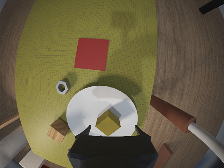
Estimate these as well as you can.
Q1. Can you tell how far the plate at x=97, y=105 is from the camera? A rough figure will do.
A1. 26 cm

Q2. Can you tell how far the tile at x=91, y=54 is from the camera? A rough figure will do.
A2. 25 cm

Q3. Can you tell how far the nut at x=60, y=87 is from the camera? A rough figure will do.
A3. 25 cm

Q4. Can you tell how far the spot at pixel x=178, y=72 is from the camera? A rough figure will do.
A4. 95 cm

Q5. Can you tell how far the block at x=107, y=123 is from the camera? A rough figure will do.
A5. 22 cm

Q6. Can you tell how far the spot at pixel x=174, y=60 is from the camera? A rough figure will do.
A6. 93 cm

